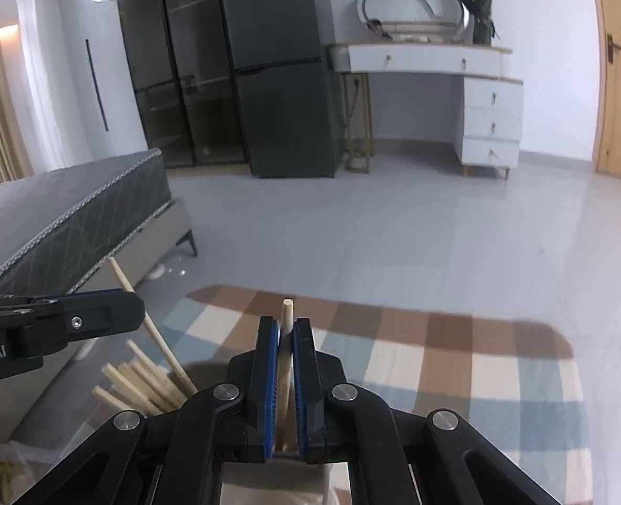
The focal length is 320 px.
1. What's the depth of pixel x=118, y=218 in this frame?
Estimated at 83 centimetres.
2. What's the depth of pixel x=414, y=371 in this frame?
Estimated at 34 centimetres.
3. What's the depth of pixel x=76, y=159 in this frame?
Estimated at 204 centimetres.
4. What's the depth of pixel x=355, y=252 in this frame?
Estimated at 116 centimetres.
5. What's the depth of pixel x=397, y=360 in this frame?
Estimated at 36 centimetres.
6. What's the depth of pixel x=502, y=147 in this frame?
Estimated at 143 centimetres.
